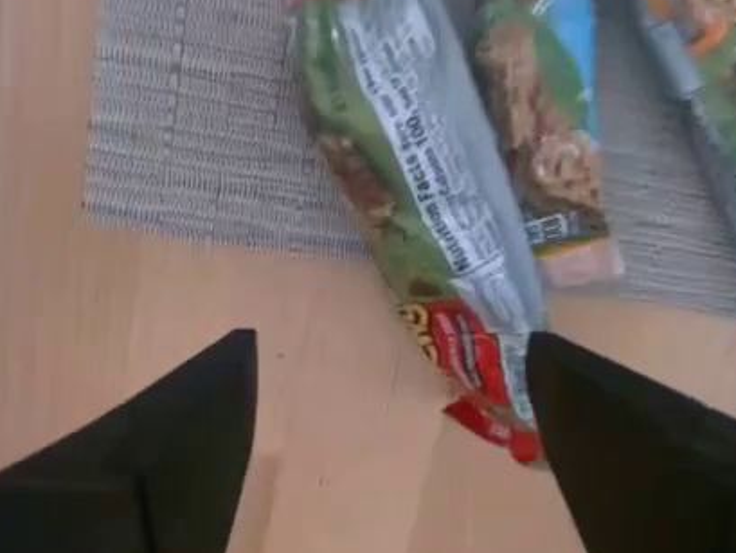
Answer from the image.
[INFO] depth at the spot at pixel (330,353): 16.8 centimeters
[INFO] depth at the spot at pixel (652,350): 19.7 centimeters
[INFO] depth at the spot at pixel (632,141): 17.1 centimeters
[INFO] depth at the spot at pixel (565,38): 13.6 centimeters
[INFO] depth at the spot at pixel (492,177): 13.8 centimeters
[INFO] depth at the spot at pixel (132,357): 15.4 centimeters
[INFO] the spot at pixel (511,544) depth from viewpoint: 20.6 centimeters
